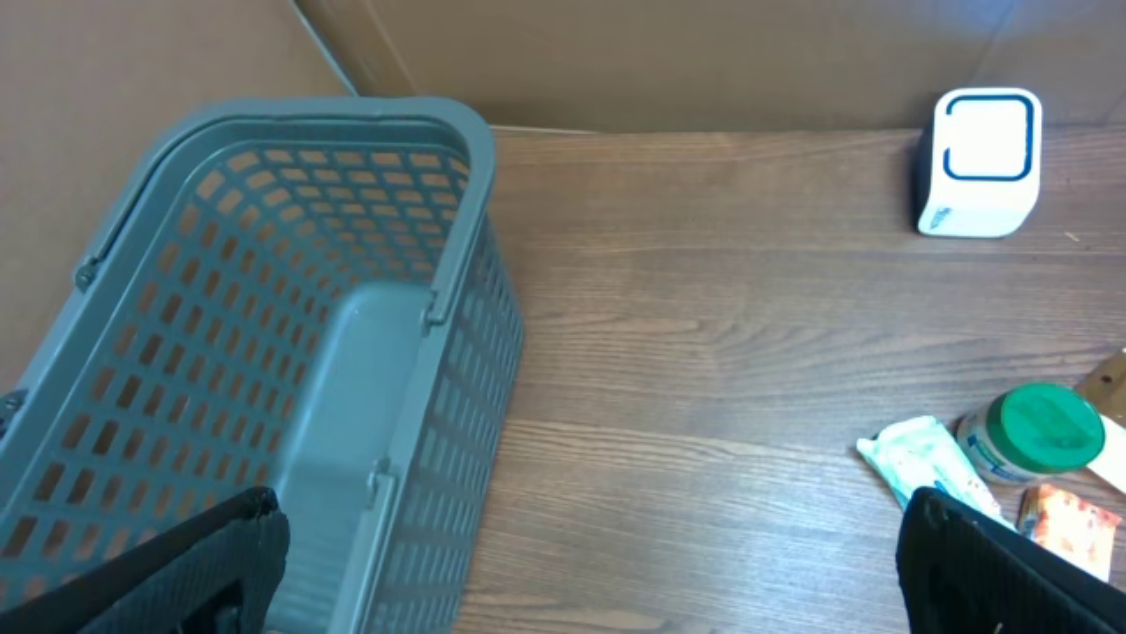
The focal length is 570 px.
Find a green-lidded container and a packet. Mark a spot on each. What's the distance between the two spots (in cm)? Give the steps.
Green-lidded container: pixel (1033, 437), depth ≈ 41.9 cm
Packet: pixel (912, 451), depth ≈ 48.7 cm
Gap in the image plane ≈ 5.6 cm
Depth gap = 48.7 − 41.9 = 6.8 cm
Straight-line distance = √(gap in the image plane² + depth gap²) = √(5.6² + 6.8²) = 8.8 cm
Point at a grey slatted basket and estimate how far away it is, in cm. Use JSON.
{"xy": [278, 351], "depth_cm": 59.0}
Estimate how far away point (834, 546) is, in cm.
49.1
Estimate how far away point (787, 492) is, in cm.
51.6
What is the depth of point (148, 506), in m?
0.466
